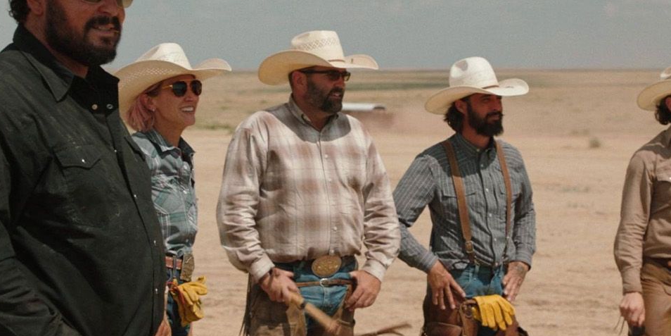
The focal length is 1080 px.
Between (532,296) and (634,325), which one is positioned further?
(532,296)

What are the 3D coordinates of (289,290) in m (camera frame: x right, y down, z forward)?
(-0.22, 0.58, 5.12)

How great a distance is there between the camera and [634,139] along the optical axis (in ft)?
120

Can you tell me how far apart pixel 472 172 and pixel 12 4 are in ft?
10.1

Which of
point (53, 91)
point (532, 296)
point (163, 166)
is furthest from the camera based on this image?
point (532, 296)

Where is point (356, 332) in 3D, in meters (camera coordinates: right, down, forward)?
(0.17, 1.34, 8.82)

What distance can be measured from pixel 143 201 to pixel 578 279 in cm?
869

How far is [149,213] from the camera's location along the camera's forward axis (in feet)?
10.4

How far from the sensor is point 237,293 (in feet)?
33.9

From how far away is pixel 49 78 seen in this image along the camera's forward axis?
2.95 meters

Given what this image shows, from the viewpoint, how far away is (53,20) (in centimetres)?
304

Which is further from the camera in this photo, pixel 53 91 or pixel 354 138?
pixel 354 138

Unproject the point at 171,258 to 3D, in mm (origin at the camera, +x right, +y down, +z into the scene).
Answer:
(-751, 417, 4947)

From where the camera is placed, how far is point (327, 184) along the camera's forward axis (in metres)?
5.27

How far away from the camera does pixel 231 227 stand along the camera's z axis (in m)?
5.13

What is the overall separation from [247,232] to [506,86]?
1.86 meters

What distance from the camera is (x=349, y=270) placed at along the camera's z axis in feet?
17.7

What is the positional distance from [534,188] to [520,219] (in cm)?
1325

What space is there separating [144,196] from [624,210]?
3365 mm

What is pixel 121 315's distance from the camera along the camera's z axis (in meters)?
3.00

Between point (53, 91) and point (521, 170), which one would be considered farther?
point (521, 170)

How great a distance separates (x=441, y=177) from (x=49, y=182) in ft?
10.4

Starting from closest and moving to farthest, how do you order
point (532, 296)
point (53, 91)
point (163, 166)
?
1. point (53, 91)
2. point (163, 166)
3. point (532, 296)
